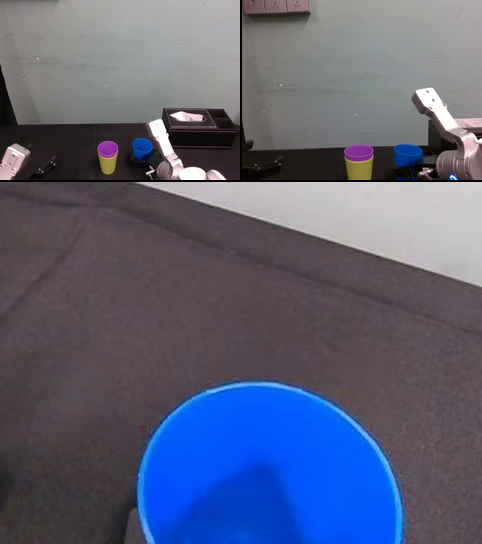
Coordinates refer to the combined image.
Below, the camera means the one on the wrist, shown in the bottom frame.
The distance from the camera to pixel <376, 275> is 32.5 cm.
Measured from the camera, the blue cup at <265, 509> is 18.5 cm away.
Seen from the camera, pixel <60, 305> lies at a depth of 28.9 cm.
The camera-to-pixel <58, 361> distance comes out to 26.4 cm.
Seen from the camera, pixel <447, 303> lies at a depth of 31.5 cm.
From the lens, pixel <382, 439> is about 25.4 cm away.
